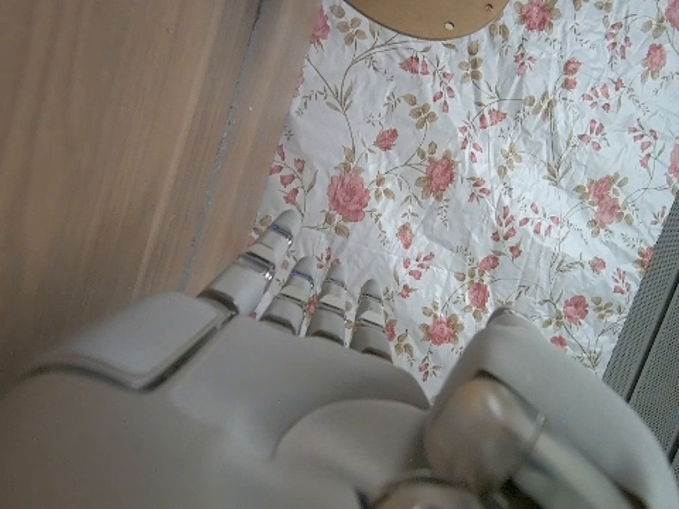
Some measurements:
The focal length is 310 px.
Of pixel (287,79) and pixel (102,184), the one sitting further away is pixel (287,79).
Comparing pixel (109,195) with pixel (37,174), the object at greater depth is pixel (109,195).
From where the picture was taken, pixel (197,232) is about 30.2 centimetres away.
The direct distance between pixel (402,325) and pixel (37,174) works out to 55.6 centimetres.
